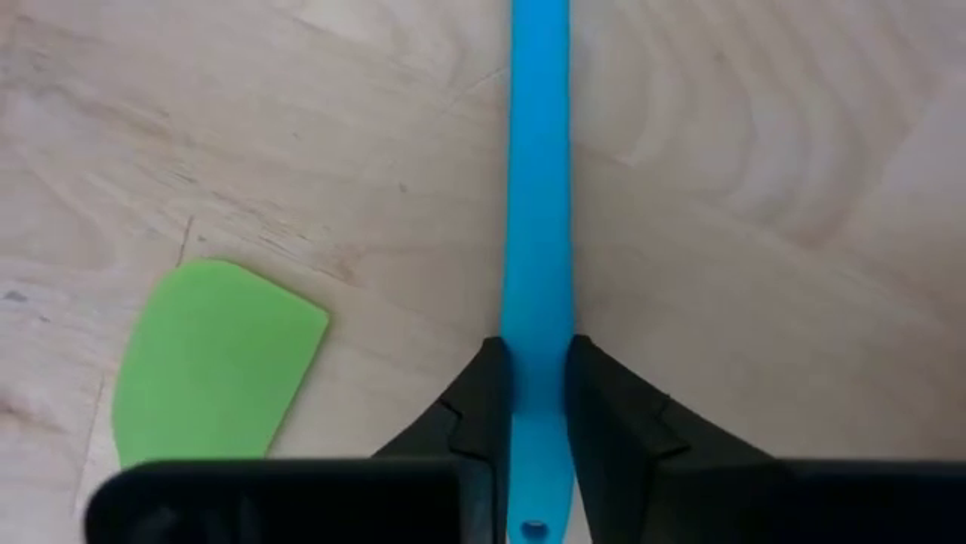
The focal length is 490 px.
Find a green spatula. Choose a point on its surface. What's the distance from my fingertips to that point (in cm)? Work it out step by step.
Where the fingertips would meet: at (532, 359), depth ~ 10.9 cm
Green spatula: at (219, 355), depth ~ 10.5 cm
Ahead = object depth - fingertip depth = 10.5 - 10.9 = -0.4 cm
Right of the fingertips ~ -6.8 cm
Down from the fingertips ~ -0.1 cm
Straight-line distance = sqrt(ahead**2 + right**2 + down**2) = sqrt((-0.4)**2 + (-6.8)**2 + (-0.1)**2) = 6.8 cm
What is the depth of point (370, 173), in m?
0.104
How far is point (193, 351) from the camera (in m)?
0.105
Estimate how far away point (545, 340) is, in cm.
9.5
